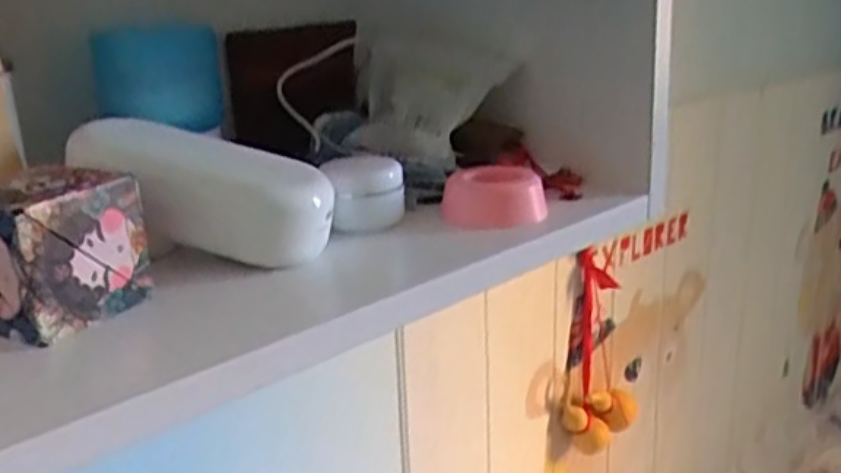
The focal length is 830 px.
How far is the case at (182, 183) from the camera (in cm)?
43.2
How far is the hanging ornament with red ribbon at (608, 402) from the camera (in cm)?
99.6
